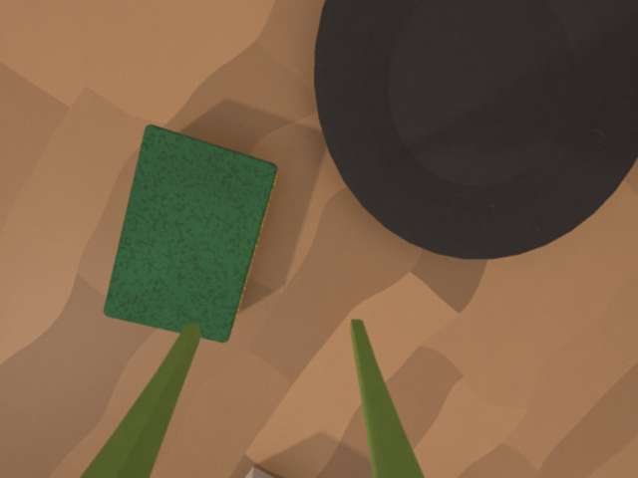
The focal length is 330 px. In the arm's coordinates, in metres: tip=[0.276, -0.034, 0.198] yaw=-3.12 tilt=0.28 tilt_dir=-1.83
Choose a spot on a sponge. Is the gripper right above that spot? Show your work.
Sponge: pixel (188, 234)
Going straight down, the gripper lands at: (279, 250)
Gap right in the image ≈ -0.041 m
Gap up in the image ≈ 0.017 m
Image right, in the arm's axes = (cos(yaw), sin(yaw)) = (cos(-3.12), sin(-3.12)) = (-1.000, -0.022)
Image up, in the arm's axes = (-sin(yaw), cos(yaw)) = (0.022, -1.000)
Move = gap right * image right + gap up * image up = -0.041 * (-1.000, -0.022) + 0.017 * (0.022, -1.000) = (0.041, -0.016) m
Target = tip + move = (0.276, -0.034) + (0.041, -0.016) = (0.317, -0.050) m
Distance to move = sqrt(0.041^2 + (-0.016)^2) = 0.044 m
Lined up (within 0.02 m)? 0.044 >= 0.02, so no
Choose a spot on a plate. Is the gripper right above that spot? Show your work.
Plate: pixel (479, 116)
Going straight down, the gripper lands at: (279, 250)
Gap right in the image ≈ 0.118 m
Gap up in the image ≈ 0.075 m
Image right, in the arm's axes = (cos(yaw), sin(yaw)) = (cos(-3.12), sin(-3.12)) = (-1.000, -0.022)
Image up, in the arm's axes = (-sin(yaw), cos(yaw)) = (0.022, -1.000)
Move = gap right * image right + gap up * image up = 0.118 * (-1.000, -0.022) + 0.075 * (0.022, -1.000) = (-0.116, -0.078) m
Target = tip + move = (0.276, -0.034) + (-0.116, -0.078) = (0.160, -0.112) m
Distance to move = sqrt((-0.116)^2 + (-0.078)^2) = 0.140 m
Lined up (within 0.02 m)? 0.140 >= 0.02, so no
